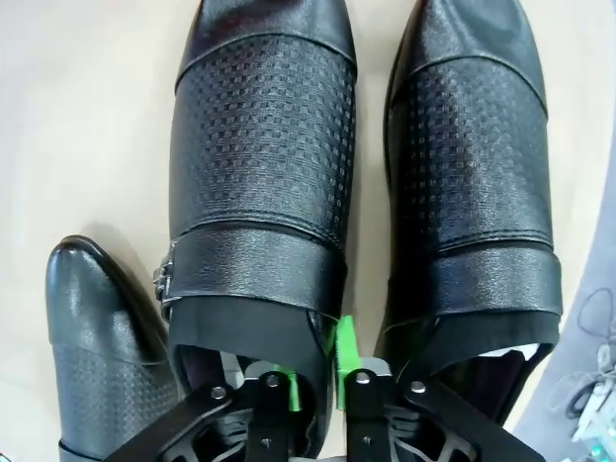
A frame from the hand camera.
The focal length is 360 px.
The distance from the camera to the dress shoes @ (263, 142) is 12 centimeters.
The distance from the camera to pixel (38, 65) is 17 centimeters.
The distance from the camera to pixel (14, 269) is 21 centimeters.
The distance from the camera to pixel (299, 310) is 11 centimeters.
